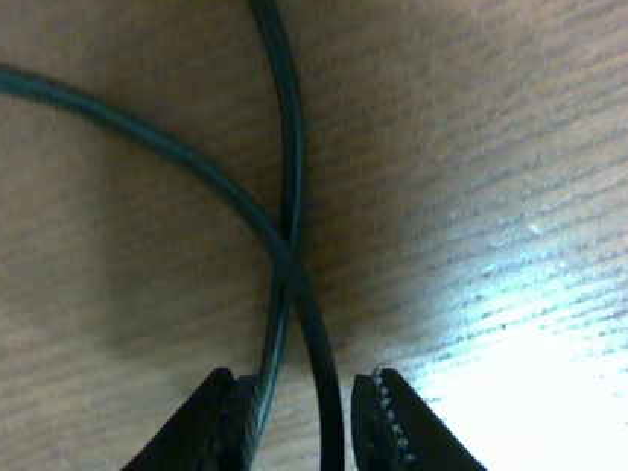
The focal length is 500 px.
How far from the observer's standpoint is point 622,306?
0.105m

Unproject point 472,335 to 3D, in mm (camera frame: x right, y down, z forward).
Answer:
(34, 22, 109)

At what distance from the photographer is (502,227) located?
0.104 metres

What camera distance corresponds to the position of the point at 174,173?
0.108 metres

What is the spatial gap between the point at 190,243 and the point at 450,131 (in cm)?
6.1

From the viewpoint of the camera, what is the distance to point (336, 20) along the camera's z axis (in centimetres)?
9.8

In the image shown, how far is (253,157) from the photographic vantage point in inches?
4.15

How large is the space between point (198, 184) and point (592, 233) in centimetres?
8.4

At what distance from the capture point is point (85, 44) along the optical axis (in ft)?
0.339

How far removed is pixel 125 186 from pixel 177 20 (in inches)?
1.47

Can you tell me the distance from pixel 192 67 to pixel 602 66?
82 mm

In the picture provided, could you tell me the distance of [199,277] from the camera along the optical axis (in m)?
0.112

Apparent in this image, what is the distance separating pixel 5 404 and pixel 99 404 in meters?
0.025

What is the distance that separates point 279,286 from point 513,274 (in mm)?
50

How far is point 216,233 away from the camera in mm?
109

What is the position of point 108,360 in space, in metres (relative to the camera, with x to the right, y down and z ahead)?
(-0.049, 0.030, 0.118)

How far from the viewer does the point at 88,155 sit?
4.26 inches

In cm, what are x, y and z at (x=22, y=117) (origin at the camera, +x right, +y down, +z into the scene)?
(-6.5, -2.6, 10.8)
